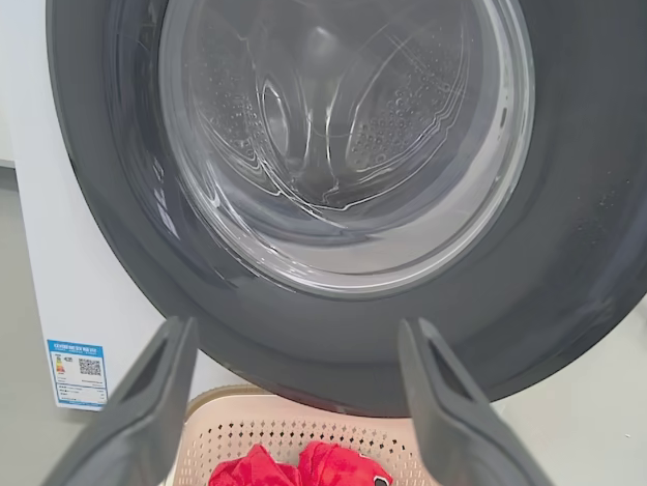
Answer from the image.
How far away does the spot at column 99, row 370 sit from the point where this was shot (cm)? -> The camera is 58.3 centimeters from the spot at column 99, row 370.
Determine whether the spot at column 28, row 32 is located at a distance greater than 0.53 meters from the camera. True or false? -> False.
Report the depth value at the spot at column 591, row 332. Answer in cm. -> Depth: 32.0 centimeters.
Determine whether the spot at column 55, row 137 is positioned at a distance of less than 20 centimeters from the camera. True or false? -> False.
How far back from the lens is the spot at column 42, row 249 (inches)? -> Looks like 19.8 inches.
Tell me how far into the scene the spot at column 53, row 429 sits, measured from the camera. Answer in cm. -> Maybe 61.1 centimeters.
